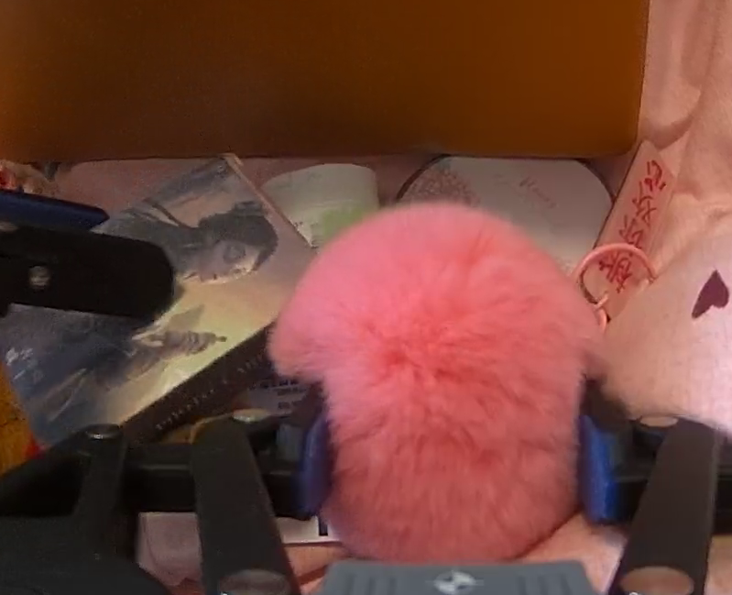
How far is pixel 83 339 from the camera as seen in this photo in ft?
0.546

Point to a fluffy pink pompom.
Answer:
(441, 360)

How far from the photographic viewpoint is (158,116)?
230mm

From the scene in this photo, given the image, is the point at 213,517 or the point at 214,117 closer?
the point at 213,517

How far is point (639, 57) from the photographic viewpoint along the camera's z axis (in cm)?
16.3

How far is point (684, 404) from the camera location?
0.407 ft

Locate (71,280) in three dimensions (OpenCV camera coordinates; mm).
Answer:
(-65, -3, 142)

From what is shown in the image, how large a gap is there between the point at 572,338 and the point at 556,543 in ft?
0.121

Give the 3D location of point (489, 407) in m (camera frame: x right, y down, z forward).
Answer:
(0.020, 0.018, 0.112)

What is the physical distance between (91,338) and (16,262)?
0.146 feet

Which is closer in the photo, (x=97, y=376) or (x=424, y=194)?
(x=97, y=376)

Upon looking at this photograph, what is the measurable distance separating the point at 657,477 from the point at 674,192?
141 mm

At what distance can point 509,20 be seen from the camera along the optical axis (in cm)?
15.9

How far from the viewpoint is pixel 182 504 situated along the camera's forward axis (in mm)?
89

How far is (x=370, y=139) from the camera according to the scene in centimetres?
22.2

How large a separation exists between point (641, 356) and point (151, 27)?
6.29 inches

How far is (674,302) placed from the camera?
5.75 inches

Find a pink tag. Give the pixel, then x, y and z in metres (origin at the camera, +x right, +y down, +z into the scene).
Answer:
[640,213], at (0.083, -0.025, 0.195)
